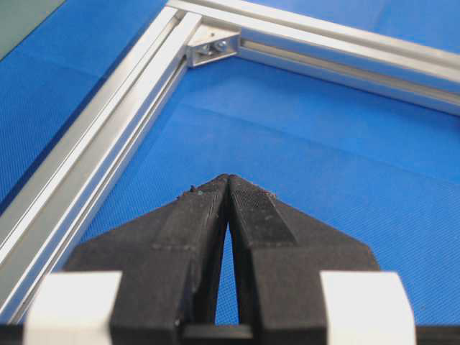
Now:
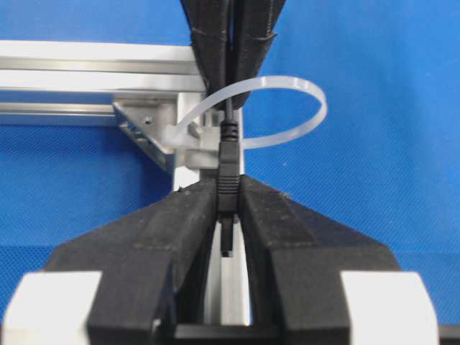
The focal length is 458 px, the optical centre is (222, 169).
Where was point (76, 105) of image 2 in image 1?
[443, 92]
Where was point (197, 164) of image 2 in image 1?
out of view
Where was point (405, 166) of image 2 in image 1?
out of view
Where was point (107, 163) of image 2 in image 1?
[457, 136]
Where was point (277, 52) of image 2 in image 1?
out of view
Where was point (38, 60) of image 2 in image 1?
[428, 56]
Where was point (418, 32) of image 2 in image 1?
out of view
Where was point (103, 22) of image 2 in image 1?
[444, 49]
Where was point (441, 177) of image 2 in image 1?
out of view
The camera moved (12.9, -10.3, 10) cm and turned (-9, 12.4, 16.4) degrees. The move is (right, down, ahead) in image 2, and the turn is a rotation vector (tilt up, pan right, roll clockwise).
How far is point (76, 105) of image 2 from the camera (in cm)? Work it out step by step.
Same point in image 1: (443, 92)
Lens distortion: small
Corrected for the turn = (443, 92) rotated by (9, -12.4, -16.4) degrees = (300, -21)
Shift in x = 300 - 76 = 224 px
Pixels from centre = 300 - 222 = 78 px
Depth = (focal length * move right - pixels from centre * move ahead) / shift = (458 * 12.9 - 78 * 10) / 224 = (5908.2 - 780) / 224 = 5128.2 / 224 = 22.9 cm
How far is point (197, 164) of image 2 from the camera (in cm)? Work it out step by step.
Same point in image 1: out of view, so can't triangulate
Depth ≈ 19.2 cm
